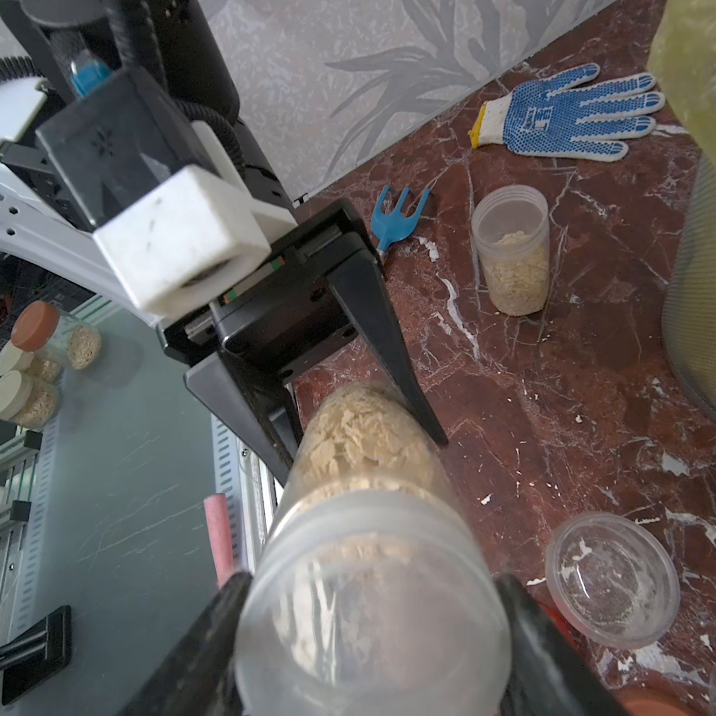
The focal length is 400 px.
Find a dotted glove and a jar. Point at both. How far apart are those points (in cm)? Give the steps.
Dotted glove: at (549, 120), depth ≈ 52.7 cm
Jar: at (509, 217), depth ≈ 36.9 cm
Gap across the image ≈ 20.3 cm
Depth gap = 52.7 - 36.9 = 15.8 cm
Total distance = √(gap across the image² + depth gap²) = √(20.3² + 15.8²) = 25.7 cm
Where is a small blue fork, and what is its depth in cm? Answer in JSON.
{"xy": [394, 227], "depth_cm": 54.9}
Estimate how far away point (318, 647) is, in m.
0.069
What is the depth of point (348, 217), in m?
0.170
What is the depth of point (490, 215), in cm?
37.2
